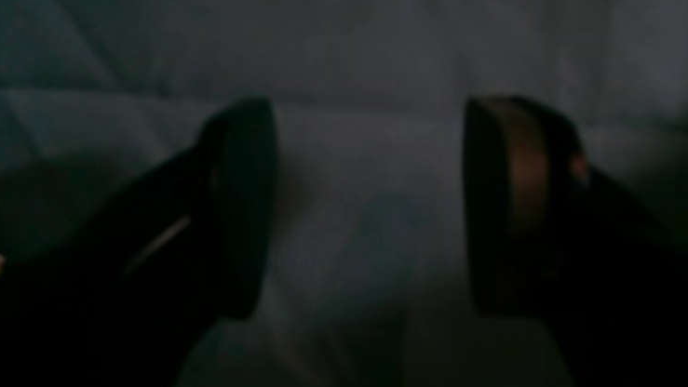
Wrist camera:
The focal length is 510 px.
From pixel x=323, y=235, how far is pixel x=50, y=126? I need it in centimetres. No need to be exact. 9 centimetres.
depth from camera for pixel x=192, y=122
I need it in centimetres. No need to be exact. 16 centimetres.
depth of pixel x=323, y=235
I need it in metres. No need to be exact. 0.16 metres.
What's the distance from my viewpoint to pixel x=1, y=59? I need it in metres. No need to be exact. 0.16 metres.
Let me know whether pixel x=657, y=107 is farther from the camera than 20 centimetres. Nope.
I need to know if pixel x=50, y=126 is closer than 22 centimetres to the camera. Yep.
